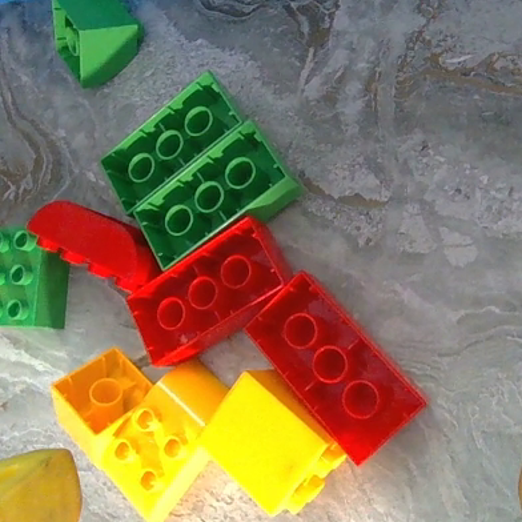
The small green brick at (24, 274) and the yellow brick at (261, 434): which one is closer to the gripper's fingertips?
the yellow brick
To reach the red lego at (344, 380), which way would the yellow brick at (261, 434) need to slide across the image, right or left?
right
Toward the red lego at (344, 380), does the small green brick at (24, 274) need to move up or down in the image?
down
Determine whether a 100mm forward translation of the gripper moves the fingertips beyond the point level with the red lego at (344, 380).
yes
